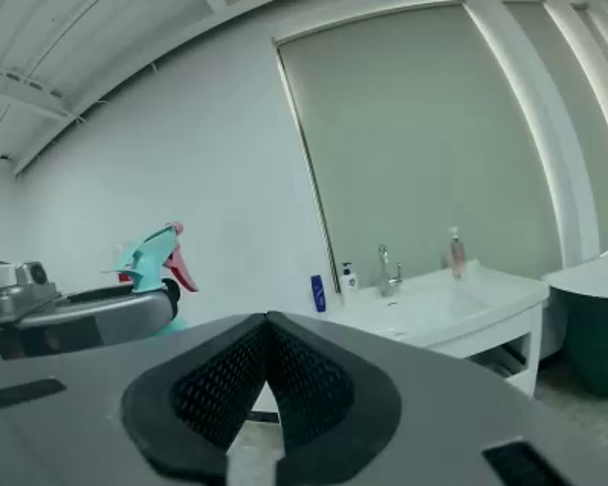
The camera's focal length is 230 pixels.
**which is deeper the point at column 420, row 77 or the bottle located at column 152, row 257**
point at column 420, row 77

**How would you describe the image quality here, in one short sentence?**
The image is a bit soft and muted, with strong wide-angle distortion.

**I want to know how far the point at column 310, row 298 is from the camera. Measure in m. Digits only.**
1.37

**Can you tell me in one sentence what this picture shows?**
A gripper's dark textured fingers point toward a white sink with a faucet and several bottles around it, with a teal and pink spray bottle off to the left.

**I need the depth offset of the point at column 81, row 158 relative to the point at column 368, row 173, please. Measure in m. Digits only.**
0.26

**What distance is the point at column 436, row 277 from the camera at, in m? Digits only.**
1.17

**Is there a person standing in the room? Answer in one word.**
No

